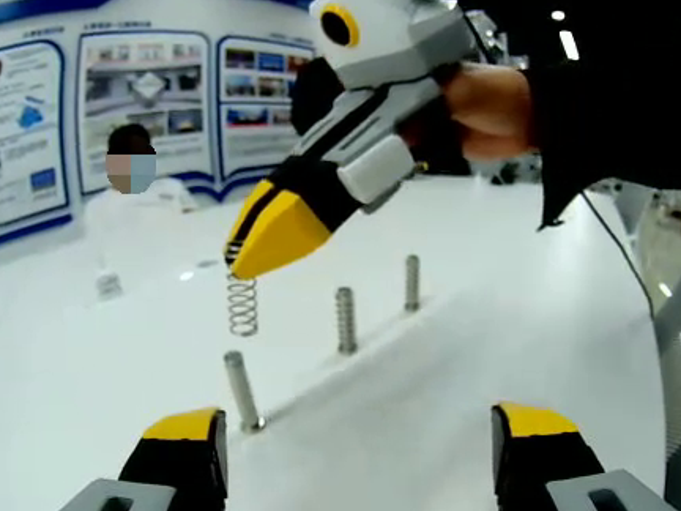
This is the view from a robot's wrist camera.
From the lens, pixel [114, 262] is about 55.0cm away.
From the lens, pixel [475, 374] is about 23.2cm away.
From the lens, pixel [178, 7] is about 163.4cm away.
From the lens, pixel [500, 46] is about 220.4cm away.
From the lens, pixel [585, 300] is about 32.0cm away.
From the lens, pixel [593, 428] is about 15.3cm away.
